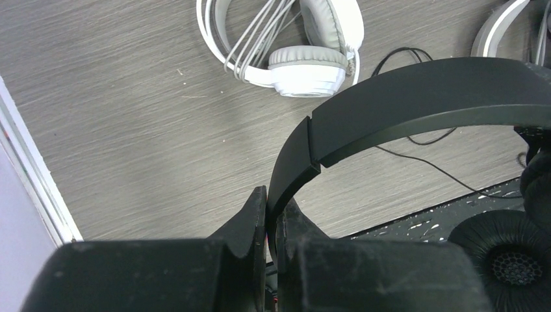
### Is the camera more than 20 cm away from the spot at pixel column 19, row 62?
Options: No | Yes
Yes

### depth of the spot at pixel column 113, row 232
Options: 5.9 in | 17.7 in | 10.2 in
17.7 in

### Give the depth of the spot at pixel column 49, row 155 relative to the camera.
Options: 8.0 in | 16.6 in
16.6 in

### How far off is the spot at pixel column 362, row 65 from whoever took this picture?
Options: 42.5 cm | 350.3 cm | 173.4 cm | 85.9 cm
42.5 cm

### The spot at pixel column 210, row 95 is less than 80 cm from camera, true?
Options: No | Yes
Yes

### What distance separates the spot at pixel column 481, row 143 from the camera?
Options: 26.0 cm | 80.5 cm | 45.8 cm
45.8 cm

